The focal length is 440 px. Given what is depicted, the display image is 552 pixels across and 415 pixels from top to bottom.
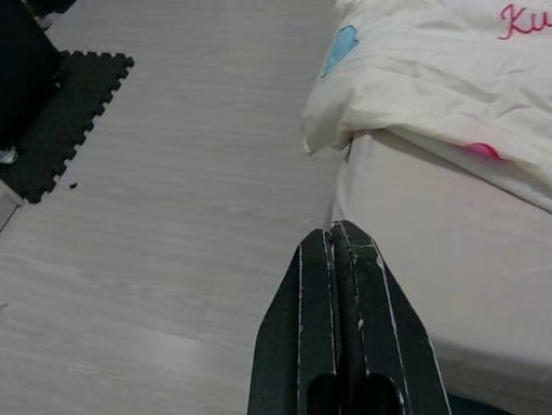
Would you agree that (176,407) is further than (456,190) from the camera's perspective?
Yes

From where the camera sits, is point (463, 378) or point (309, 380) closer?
point (309, 380)

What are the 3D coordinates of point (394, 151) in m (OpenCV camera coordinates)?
(0.140, -0.065, 0.509)

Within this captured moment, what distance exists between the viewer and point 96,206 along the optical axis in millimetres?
1049

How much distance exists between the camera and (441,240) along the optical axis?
17.50 inches

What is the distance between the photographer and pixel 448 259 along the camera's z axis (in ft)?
1.422

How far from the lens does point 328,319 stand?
75mm

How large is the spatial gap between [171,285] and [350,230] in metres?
0.855

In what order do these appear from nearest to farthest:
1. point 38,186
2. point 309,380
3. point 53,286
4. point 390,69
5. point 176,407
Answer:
1. point 309,380
2. point 390,69
3. point 176,407
4. point 53,286
5. point 38,186

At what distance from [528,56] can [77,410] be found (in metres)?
0.904

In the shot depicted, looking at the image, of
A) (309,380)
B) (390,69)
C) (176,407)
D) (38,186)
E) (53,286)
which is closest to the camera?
(309,380)

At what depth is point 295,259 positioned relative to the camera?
9.0 cm

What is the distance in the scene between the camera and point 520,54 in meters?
0.490

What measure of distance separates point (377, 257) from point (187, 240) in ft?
2.928

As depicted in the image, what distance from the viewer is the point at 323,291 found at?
8.0 cm

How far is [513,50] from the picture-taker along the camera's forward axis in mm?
495

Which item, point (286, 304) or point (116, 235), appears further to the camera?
point (116, 235)

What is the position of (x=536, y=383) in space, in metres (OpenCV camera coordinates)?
(0.232, 0.156, 0.384)

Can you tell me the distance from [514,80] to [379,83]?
0.487 ft

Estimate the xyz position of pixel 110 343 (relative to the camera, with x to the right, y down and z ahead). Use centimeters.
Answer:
(-31.2, 25.8, 87.0)

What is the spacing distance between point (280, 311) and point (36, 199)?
1.159m

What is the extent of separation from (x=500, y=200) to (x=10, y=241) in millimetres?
1025

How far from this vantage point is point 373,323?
7.1 cm
